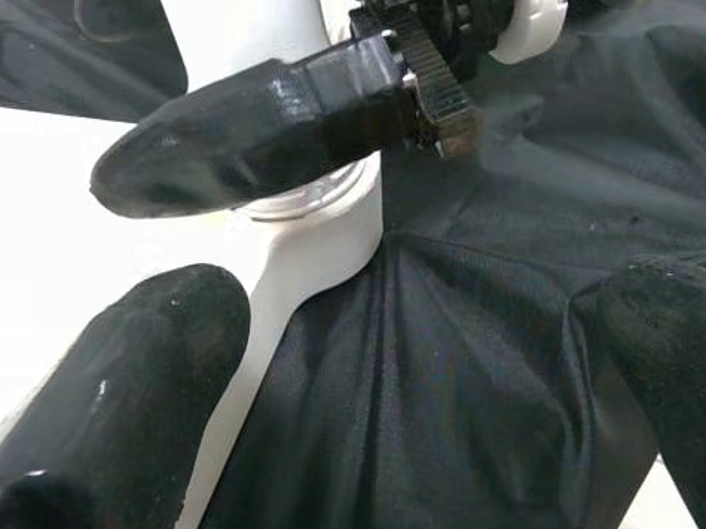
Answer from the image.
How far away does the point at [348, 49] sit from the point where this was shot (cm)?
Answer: 11.5 centimetres
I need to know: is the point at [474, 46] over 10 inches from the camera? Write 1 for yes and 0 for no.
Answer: 0
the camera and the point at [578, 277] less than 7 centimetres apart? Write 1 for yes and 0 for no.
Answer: 0
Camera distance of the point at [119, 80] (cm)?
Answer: 26.3 centimetres
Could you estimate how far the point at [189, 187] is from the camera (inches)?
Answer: 4.8 inches
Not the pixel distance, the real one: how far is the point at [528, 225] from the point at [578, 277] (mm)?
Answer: 25 millimetres
